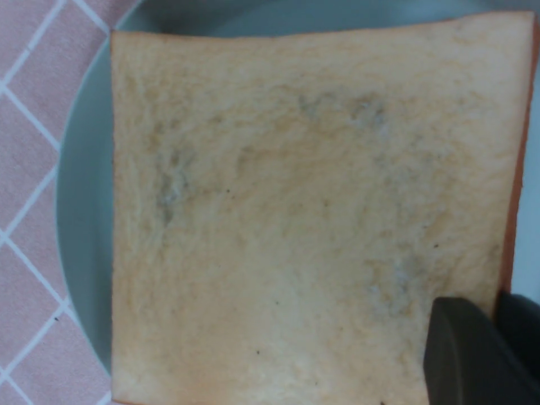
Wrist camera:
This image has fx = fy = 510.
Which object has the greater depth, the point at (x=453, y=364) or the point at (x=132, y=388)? point at (x=132, y=388)
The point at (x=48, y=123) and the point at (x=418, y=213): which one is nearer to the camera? point at (x=418, y=213)
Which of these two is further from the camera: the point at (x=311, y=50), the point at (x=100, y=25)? point at (x=100, y=25)
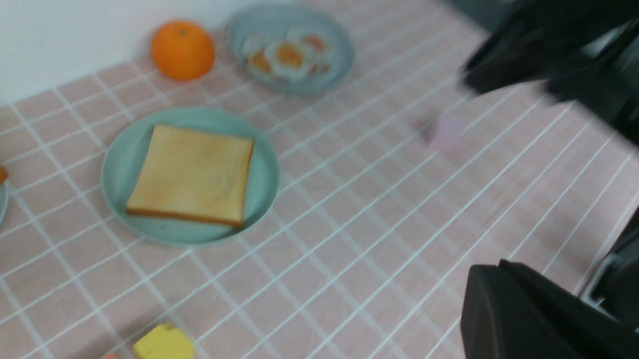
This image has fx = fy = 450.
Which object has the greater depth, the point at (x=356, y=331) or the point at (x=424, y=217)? point at (x=424, y=217)
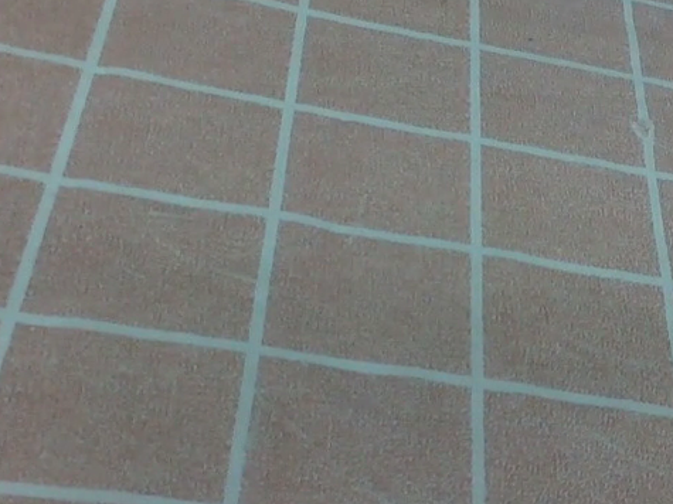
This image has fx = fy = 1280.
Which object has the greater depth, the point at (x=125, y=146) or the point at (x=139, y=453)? point at (x=125, y=146)
